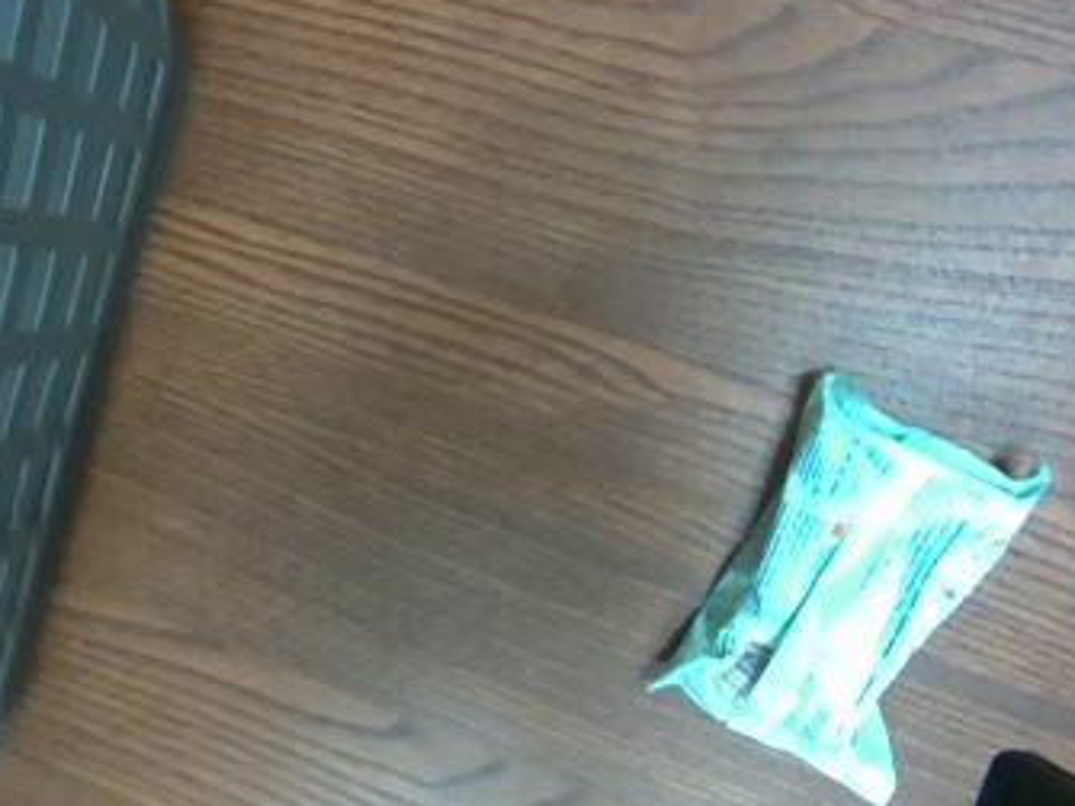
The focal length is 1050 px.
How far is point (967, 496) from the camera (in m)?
0.334
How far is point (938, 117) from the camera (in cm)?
33.7
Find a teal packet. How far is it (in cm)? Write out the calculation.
Pixel: (880, 537)
Edges: (771, 742), (932, 438)
Span in pixels = sqrt((932 - 771)**2 + (742 - 438)**2) = 344 px
True span ~ 11.5 cm
Depth = focal length * true span / span in pixels = 1050 * 11.5 / 344 = 35.1 cm
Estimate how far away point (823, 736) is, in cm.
35.1
